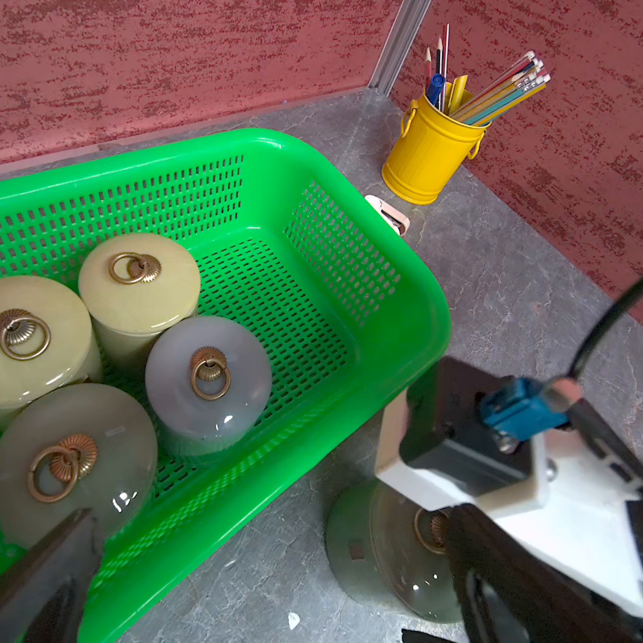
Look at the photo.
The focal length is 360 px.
What's the horizontal offset of the bright green basket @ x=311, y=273 from the tool tip in this view? No need to be exact.

Right: 42 millimeters

tcp to the bright green basket along the approach axis, how far
No need to be exact.

About 317 millimeters

Work out how far left or right the olive canister @ x=15, y=338 is from the claw. No need to be exact.

Left: 146 millimeters

Determine if the end effector, advanced 68 millimeters along its pointing direction, would still be short of the olive canister @ x=15, y=338. Answer yes or no.

Yes

